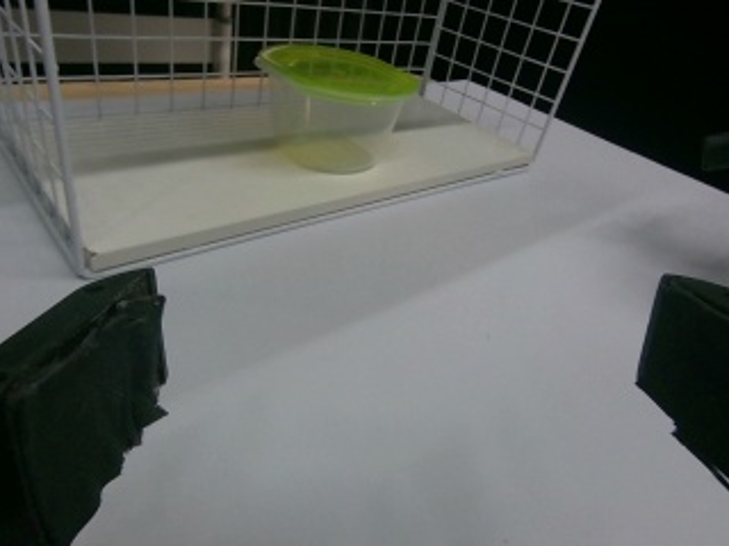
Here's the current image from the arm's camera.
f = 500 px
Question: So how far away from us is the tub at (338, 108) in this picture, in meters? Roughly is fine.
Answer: 0.31

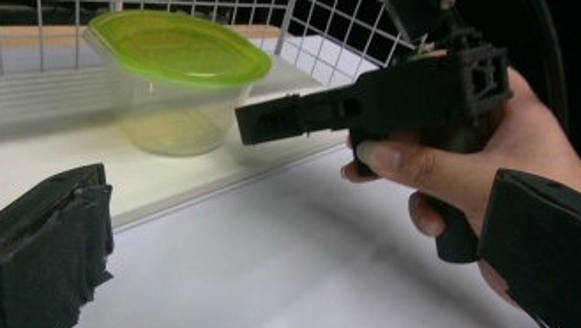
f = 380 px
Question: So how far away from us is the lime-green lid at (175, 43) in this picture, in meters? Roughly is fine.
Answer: 0.24

